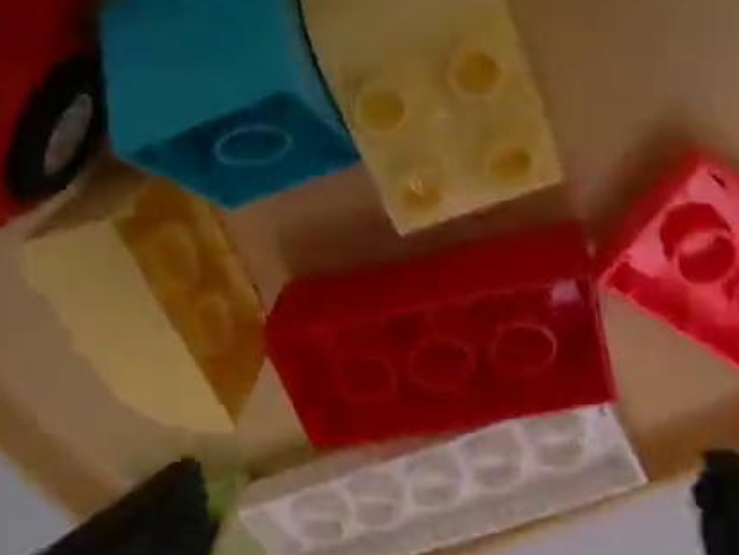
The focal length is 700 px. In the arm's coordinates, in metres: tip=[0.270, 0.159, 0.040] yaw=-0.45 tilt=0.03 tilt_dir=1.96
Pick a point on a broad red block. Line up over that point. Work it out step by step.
Broad red block: pixel (480, 332)
Going straight down, the gripper lands at: (461, 326)
Offset right in the picture ≈ 0.003 m
Offset up in the picture ≈ -0.002 m
Picture right, in the arm's axes = (cos(yaw), sin(yaw)) = (cos(-0.45), sin(-0.45)) = (0.900, -0.435)
Picture up, in the arm's axes = (-sin(yaw), cos(yaw)) = (0.435, 0.900)
Move = offset right * picture right + offset up * picture up = 0.003 * (0.900, -0.435) + (-0.002) * (0.435, 0.900) = (0.002, -0.003) m
Target = tip + move = (0.270, 0.159) + (0.002, -0.003) = (0.272, 0.156) m
Length of the move = sqrt(0.002^2 + (-0.003)^2) = 0.004 m
Lined up to begin with (within 0.02 m)? 0.004 < 0.02, so yes
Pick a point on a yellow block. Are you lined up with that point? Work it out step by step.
Yellow block: pixel (135, 264)
Going straight down, the gripper lands at: (461, 326)
Offset right in the picture ≈ -0.056 m
Offset up in the picture ≈ 0.019 m
Picture right, in the arm's axes = (cos(yaw), sin(yaw)) = (cos(-0.45), sin(-0.45)) = (0.900, -0.435)
Picture up, in the arm's axes = (-sin(yaw), cos(yaw)) = (0.435, 0.900)
Move = offset right * picture right + offset up * picture up = -0.056 * (0.900, -0.435) + 0.019 * (0.435, 0.900) = (-0.042, 0.041) m
Target = tip + move = (0.270, 0.159) + (-0.042, 0.041) = (0.228, 0.200) m
Length of the move = sqrt((-0.042)^2 + 0.041^2) = 0.059 m
Lined up (within 0.02 m)? 0.059 >= 0.02, so no
